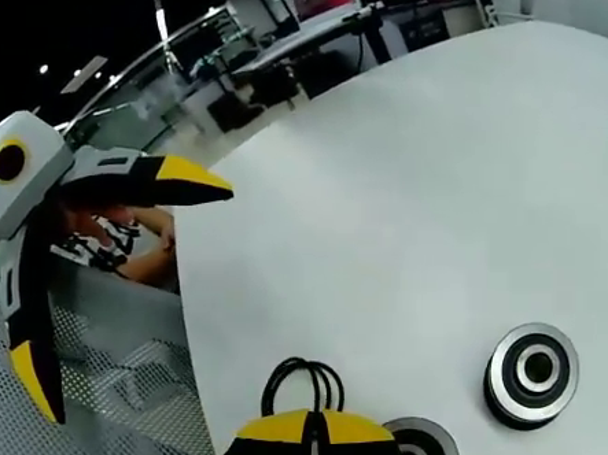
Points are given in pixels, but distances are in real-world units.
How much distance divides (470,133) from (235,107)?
3.685 meters

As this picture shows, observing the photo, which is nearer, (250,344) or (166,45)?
(250,344)

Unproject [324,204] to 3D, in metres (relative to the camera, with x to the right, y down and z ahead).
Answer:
(0.017, -0.019, 0.238)

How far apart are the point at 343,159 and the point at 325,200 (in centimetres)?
6.0

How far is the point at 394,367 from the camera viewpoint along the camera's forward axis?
0.122m

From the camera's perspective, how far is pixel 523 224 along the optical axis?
14.0 centimetres

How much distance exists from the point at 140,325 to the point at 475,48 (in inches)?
25.99

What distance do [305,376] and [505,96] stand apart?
341 millimetres

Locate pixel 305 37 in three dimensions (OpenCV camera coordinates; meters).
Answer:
(-0.001, -0.353, 0.451)

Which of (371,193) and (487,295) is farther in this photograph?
(371,193)

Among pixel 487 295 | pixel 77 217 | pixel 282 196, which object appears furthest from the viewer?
pixel 282 196

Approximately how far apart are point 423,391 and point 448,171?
0.160 m

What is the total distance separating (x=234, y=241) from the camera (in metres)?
0.261

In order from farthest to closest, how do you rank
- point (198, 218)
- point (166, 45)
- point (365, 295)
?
point (166, 45), point (198, 218), point (365, 295)

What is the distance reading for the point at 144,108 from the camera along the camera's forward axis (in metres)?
4.393

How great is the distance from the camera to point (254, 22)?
4.163 m

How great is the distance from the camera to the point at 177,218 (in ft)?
1.223

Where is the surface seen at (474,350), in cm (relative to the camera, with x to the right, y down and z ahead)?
(7.9, 5.5, 10.9)

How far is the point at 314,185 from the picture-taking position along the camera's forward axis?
265 millimetres

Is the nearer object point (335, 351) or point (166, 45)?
point (335, 351)

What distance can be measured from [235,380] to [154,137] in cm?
557.0

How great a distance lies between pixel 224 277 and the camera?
231 mm

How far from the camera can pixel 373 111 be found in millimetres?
332
